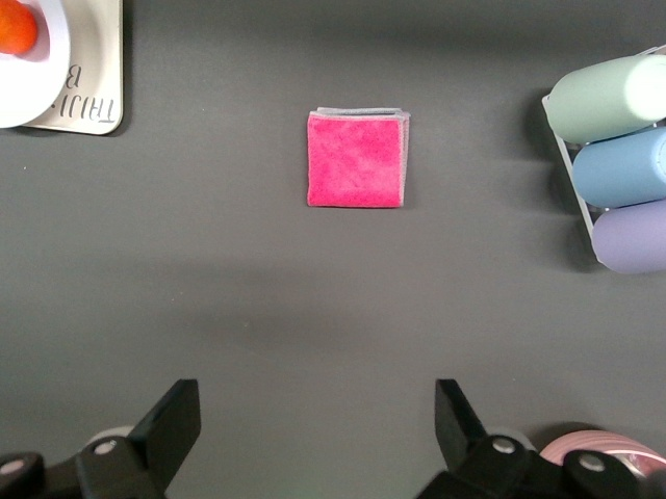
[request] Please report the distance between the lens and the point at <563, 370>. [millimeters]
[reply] 549 mm.
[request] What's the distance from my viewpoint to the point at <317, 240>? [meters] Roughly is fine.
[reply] 0.54 m.
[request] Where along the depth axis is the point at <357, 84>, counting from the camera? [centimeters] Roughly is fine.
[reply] 50 cm.
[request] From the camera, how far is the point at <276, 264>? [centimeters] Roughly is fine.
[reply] 56 cm.
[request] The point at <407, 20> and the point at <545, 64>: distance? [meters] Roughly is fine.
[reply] 0.17 m.
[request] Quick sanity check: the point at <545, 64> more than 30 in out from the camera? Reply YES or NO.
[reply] NO.
